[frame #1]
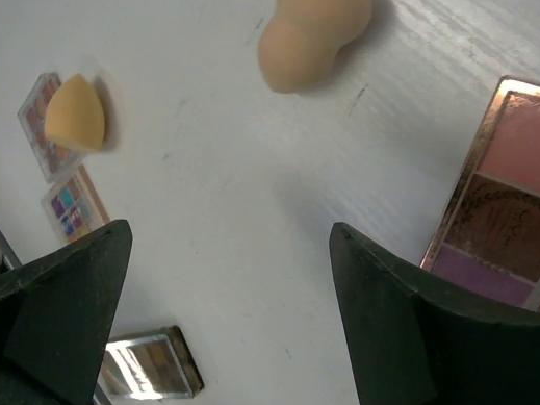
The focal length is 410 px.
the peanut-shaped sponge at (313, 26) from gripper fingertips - 8.4 cm
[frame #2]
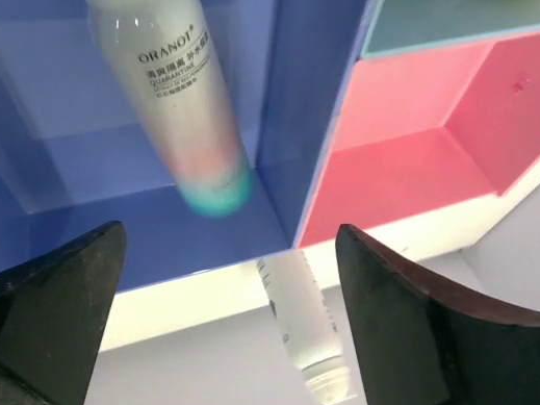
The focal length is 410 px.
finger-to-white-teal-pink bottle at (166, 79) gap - 6.2 cm
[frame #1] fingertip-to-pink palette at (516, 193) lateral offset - 10.5 cm right
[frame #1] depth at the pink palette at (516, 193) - 14.8 cm
